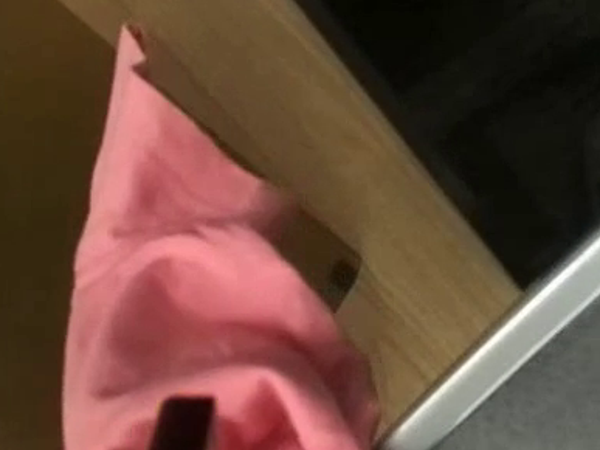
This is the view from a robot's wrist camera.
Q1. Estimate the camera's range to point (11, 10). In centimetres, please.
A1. 58.5

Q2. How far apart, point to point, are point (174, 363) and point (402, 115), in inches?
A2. 15.6

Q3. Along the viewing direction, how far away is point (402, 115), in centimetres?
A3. 62.5

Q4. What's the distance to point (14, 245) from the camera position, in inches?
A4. 18.5

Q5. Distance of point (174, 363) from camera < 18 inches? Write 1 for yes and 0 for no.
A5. 1

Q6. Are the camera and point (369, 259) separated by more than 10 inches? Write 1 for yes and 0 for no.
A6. 1

